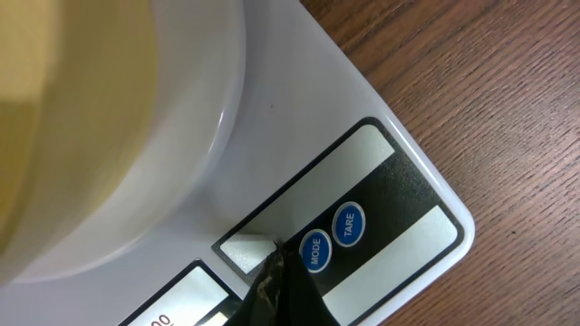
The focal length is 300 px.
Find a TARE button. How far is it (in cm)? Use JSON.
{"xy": [349, 222], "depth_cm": 9.8}
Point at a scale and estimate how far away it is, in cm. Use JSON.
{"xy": [365, 208], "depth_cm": 9.8}
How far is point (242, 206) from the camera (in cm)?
9.7
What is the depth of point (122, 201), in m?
0.082
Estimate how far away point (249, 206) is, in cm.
9.7
